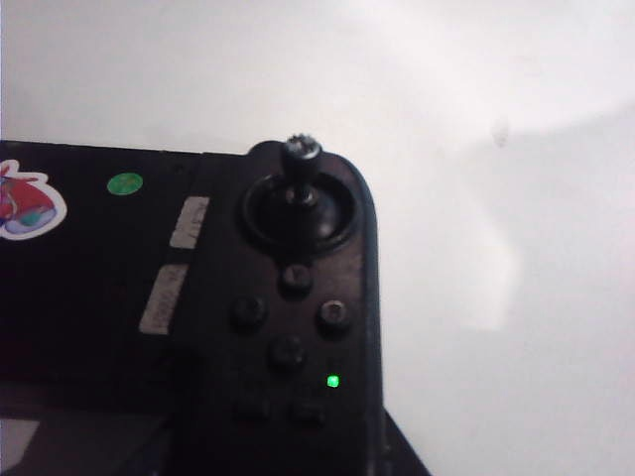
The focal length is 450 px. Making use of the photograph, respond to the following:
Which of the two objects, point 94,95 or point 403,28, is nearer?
point 94,95

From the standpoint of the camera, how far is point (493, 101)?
8.12 inches

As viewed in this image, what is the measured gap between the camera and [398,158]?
0.605ft

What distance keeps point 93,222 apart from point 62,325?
32 mm

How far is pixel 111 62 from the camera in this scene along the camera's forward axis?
210mm

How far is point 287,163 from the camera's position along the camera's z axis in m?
0.101

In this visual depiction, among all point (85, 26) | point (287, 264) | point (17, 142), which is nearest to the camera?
point (287, 264)

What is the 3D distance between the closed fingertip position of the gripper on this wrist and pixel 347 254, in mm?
37

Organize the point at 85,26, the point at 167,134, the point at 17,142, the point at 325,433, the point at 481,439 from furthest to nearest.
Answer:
the point at 85,26, the point at 167,134, the point at 17,142, the point at 481,439, the point at 325,433

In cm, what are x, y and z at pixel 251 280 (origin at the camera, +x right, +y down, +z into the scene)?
(-1.6, 1.0, 10.1)

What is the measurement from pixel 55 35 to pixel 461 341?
232 millimetres

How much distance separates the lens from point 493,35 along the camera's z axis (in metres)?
0.236

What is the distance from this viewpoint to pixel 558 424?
0.421 ft

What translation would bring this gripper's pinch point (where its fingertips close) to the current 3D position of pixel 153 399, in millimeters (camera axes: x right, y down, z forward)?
(-28, -2, 2)

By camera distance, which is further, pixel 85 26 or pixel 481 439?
pixel 85 26

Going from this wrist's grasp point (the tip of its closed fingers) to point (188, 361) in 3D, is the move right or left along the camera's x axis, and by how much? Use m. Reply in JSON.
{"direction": "left", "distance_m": 0.018}

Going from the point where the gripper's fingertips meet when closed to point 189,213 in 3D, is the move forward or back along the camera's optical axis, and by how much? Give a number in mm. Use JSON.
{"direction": "forward", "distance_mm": 32}

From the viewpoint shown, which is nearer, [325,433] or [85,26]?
[325,433]

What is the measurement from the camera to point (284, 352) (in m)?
0.088

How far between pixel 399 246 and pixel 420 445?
0.213 feet

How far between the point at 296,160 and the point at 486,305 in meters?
0.087

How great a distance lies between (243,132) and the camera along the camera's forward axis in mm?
189

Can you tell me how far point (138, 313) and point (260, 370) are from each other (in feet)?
0.126

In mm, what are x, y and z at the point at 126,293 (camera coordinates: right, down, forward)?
(-48, 14, 111)

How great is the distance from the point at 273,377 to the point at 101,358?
4.2 cm

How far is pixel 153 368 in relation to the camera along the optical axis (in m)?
0.099

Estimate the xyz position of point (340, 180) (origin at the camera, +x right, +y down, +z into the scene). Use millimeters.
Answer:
(5, -15, 119)
